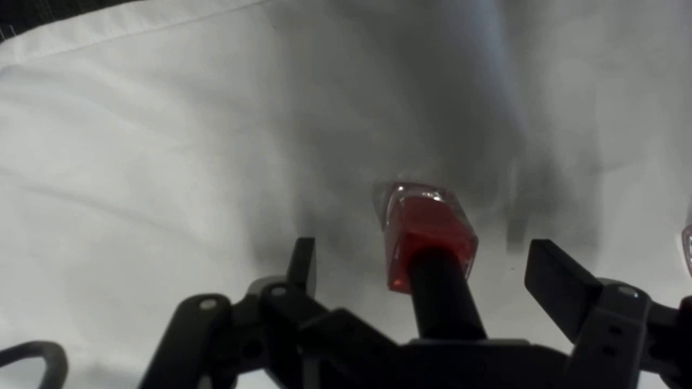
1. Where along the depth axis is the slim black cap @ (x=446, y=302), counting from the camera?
11.0 centimetres
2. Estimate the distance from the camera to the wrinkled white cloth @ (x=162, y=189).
17.2 centimetres
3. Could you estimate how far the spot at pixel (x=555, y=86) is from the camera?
15.5 centimetres
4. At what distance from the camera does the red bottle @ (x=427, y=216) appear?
14.4 centimetres
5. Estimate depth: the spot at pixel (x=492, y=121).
16.0 centimetres
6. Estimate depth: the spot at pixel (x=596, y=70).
15.3 centimetres
